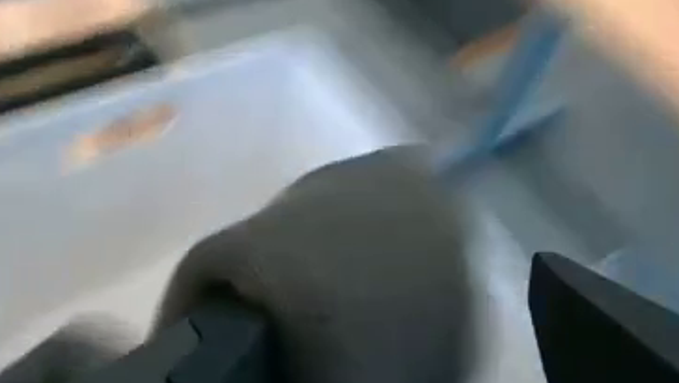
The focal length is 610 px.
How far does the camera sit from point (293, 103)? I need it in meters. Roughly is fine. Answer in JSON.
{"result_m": 0.48}
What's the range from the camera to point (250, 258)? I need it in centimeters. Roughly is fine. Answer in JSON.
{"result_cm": 9}
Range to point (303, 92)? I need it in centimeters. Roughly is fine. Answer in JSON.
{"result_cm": 47}
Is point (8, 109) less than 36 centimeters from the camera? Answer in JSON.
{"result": false}
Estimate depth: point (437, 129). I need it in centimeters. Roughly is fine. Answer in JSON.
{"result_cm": 155}
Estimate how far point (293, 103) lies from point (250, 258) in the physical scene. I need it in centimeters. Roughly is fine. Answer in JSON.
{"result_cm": 40}
